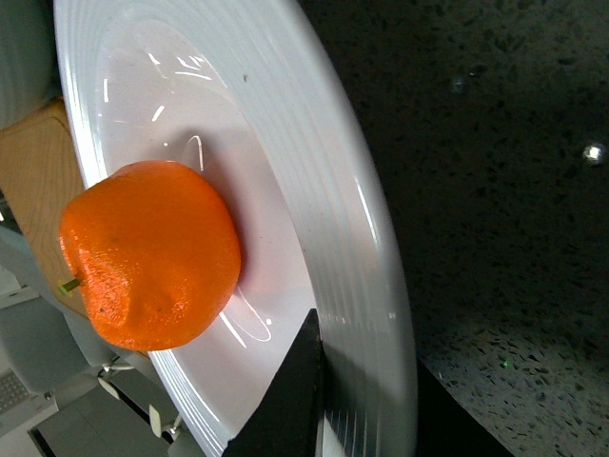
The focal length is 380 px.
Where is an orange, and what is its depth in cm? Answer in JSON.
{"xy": [148, 240], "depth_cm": 12.6}
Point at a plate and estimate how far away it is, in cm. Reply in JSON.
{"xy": [153, 75], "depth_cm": 13.5}
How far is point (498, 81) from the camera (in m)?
0.08
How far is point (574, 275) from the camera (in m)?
0.09
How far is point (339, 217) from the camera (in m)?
0.06
